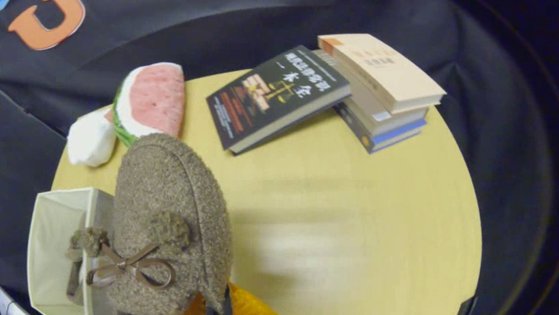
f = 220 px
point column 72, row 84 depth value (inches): 19.9
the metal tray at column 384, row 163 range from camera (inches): No metal tray in view
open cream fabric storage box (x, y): column 55, row 260
